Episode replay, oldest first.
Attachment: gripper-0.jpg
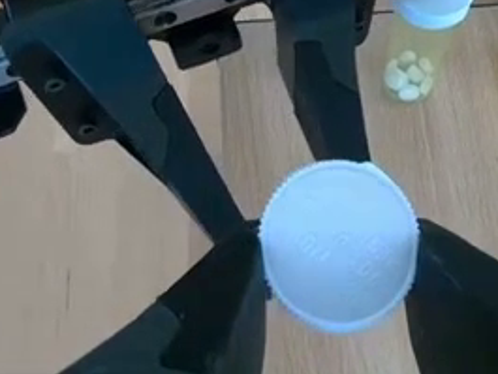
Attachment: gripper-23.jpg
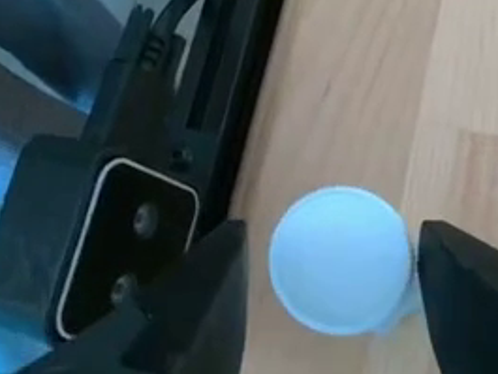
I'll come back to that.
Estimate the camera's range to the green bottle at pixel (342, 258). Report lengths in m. 0.10
